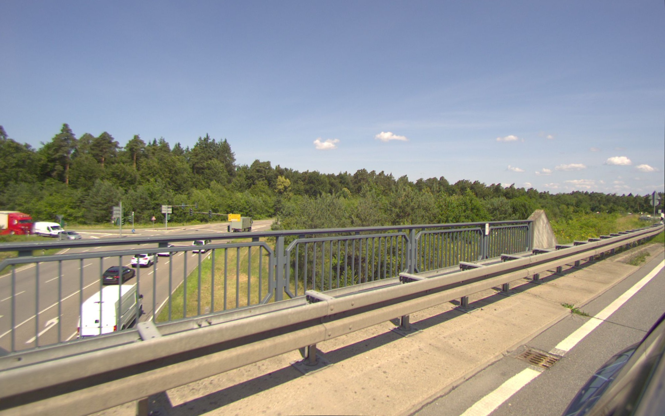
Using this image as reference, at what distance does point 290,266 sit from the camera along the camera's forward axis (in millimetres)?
43269

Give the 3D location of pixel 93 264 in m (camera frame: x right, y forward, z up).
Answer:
(-27.63, 40.49, -6.82)

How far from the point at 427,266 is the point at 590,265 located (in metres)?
4.93

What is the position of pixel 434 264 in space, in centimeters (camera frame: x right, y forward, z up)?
(372, 1205, -204)

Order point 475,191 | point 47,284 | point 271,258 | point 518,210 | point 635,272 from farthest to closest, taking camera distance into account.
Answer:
point 518,210
point 475,191
point 271,258
point 47,284
point 635,272

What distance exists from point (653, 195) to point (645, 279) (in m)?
33.0

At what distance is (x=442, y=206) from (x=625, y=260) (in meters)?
38.1

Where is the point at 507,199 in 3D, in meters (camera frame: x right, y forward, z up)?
(31.88, 61.15, 0.78)

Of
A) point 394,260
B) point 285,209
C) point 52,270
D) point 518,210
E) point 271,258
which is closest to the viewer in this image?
point 394,260

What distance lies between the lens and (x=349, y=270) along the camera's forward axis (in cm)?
3471

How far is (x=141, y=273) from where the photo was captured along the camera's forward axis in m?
37.8

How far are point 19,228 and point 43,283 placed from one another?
4189 cm

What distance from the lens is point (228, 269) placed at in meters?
44.6

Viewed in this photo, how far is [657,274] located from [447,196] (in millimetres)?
38052

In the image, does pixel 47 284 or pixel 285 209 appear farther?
pixel 285 209

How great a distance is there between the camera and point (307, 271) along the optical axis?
42609mm

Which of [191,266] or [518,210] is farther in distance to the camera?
[518,210]

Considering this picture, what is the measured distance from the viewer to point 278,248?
49.3m

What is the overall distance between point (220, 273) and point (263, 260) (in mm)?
9152

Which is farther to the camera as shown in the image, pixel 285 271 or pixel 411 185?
pixel 285 271

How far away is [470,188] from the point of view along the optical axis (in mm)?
56673

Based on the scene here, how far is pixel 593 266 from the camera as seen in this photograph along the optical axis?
26.7 feet

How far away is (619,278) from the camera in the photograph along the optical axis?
705cm
